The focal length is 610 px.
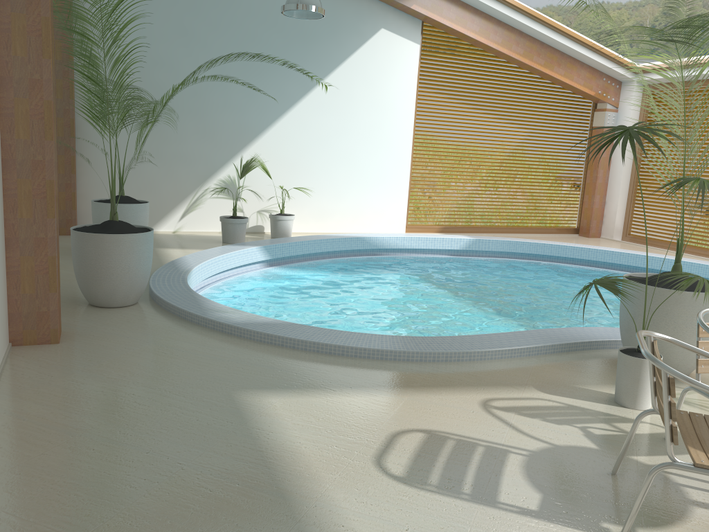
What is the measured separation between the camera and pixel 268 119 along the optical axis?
974 cm

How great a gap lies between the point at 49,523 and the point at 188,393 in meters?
1.28

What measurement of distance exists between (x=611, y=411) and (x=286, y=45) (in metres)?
7.82

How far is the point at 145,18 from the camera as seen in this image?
8.79 metres

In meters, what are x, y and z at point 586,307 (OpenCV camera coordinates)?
(2.81, 0.50, 7.44)

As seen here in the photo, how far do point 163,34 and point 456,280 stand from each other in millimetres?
5526

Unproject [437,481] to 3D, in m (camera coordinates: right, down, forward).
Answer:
(0.37, 0.96, 2.74)

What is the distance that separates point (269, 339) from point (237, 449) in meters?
1.61

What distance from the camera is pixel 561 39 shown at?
10.8m

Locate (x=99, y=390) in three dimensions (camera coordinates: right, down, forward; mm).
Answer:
(-1445, 704, 3478)

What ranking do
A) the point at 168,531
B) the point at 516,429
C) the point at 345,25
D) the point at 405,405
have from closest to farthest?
1. the point at 168,531
2. the point at 516,429
3. the point at 405,405
4. the point at 345,25

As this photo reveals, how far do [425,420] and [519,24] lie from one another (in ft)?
29.8

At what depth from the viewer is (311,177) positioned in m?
10.2

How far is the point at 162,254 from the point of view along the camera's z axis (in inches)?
302

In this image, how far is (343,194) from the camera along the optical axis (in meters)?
10.5

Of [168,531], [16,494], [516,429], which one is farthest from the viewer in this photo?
[516,429]

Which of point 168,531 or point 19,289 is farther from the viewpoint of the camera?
point 19,289

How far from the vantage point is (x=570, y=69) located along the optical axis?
11.4 m

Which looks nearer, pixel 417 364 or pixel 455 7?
pixel 417 364

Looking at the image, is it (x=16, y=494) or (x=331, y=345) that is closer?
(x=16, y=494)

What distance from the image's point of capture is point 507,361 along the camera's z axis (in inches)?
174

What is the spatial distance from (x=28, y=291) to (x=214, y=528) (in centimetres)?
254

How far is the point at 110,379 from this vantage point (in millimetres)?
3637
